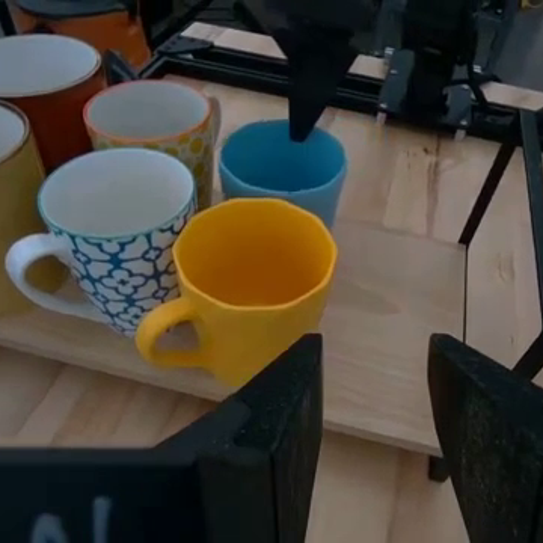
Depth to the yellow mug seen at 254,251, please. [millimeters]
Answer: 305 millimeters
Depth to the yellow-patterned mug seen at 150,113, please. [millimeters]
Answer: 338 millimeters
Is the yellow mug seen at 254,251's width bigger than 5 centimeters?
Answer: yep
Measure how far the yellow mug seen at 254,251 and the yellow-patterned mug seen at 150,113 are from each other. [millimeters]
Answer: 129 millimeters
